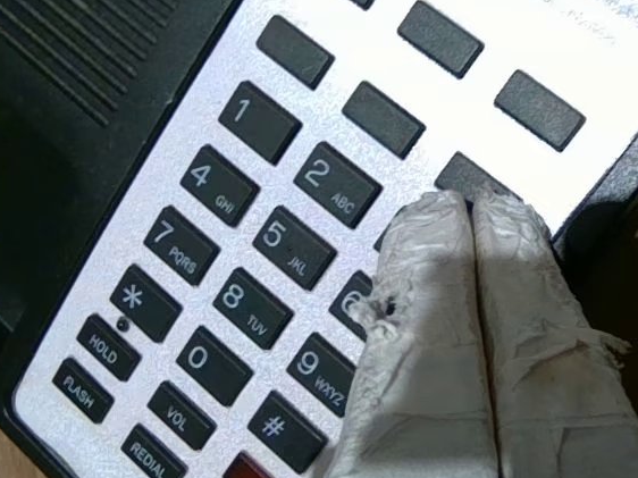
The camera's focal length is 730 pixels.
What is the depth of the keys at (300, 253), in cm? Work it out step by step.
Physical span ~ 1.5 cm
Endpoints: (265, 224), (323, 272)
Apparent span = sqrt((323 - 265)**2 + (272 - 224)**2) = 75 px
Depth = focal length * physical span / apparent span = 730 * 1.5 / 75 = 14.6 cm
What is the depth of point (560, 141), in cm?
13.0
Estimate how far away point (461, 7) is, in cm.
13.5
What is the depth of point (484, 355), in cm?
8.8
